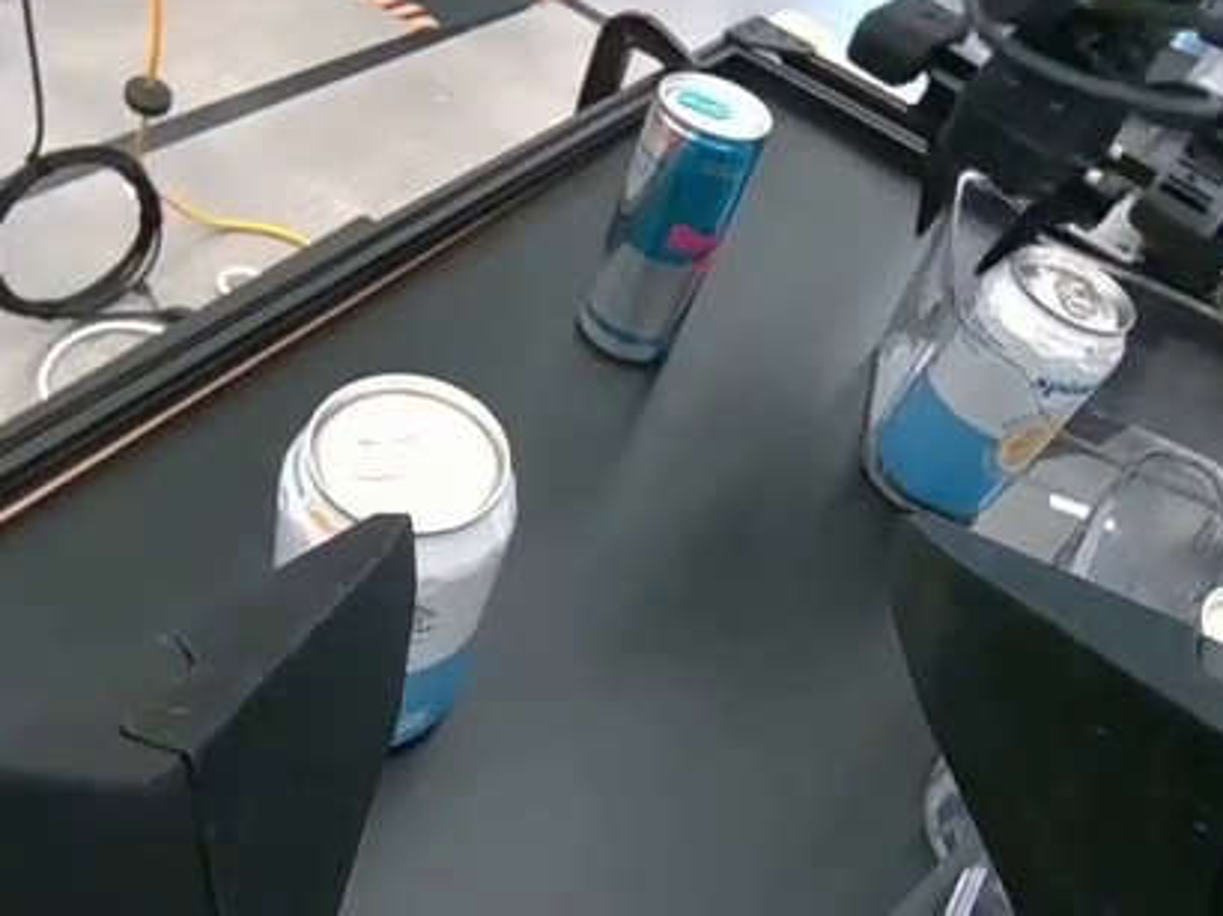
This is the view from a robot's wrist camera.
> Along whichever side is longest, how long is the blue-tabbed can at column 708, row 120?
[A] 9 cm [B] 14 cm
B
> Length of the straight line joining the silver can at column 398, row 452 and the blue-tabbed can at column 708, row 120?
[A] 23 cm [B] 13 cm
A
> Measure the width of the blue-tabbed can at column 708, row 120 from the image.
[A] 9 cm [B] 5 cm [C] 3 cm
B
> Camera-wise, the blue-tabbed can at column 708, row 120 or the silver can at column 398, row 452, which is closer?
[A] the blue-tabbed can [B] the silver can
B
